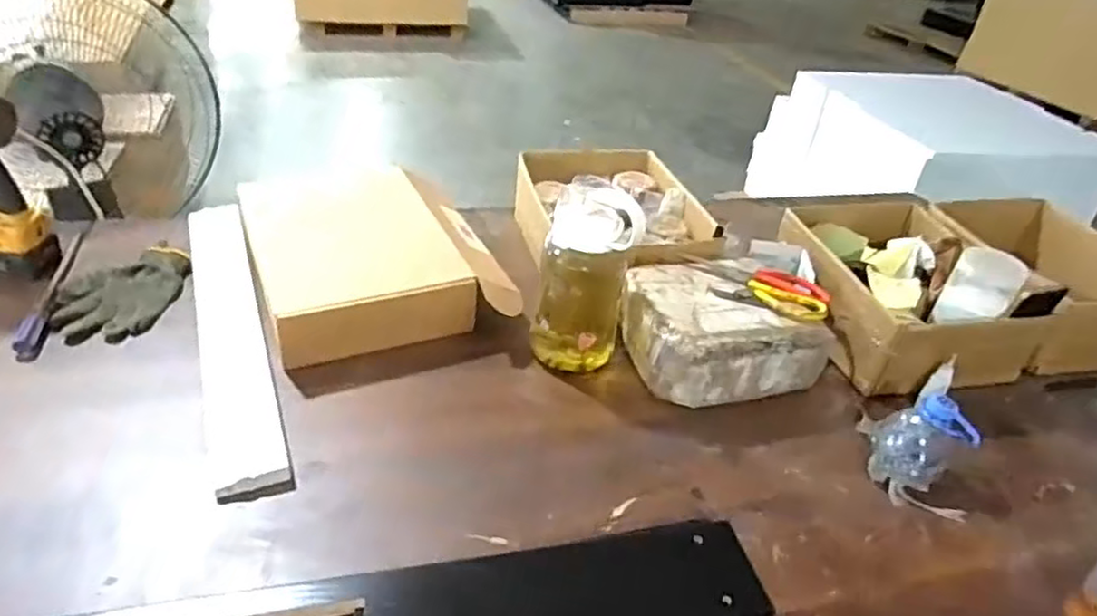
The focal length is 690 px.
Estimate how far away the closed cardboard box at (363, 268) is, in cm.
101.4
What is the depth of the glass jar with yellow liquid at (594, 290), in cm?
88.6
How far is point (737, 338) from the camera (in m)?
0.90
